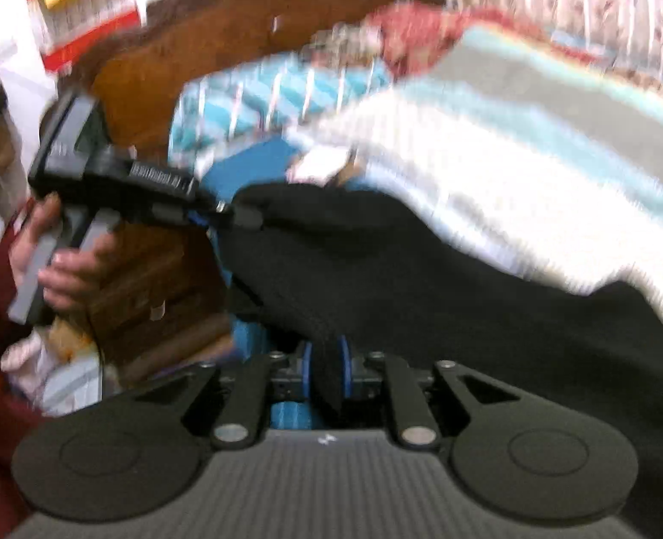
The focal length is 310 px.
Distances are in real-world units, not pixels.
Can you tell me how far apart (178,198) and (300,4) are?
104.4cm

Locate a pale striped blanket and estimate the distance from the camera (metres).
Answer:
(482, 171), 0.453 metres

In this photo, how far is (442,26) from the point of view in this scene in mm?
786

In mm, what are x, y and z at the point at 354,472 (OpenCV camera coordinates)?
(4, 36, 47)

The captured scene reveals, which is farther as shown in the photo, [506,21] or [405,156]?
[506,21]

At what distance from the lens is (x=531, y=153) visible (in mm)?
489

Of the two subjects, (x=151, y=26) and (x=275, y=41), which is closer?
(x=151, y=26)

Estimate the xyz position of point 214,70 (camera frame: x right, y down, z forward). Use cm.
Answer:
(-38.3, -65.3, 83.9)

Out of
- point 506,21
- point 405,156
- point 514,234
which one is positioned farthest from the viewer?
point 506,21

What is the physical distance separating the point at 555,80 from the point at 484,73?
0.674ft

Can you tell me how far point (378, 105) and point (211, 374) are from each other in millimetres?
813

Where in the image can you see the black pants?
(417,299)

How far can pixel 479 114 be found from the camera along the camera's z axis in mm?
599

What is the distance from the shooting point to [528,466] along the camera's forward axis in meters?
0.04

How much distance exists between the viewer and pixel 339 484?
0.04 m

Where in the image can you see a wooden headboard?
[169,68]

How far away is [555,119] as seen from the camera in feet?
1.59

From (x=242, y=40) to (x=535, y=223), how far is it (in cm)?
100.5

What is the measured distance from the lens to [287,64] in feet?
2.65

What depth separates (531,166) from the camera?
1.491ft
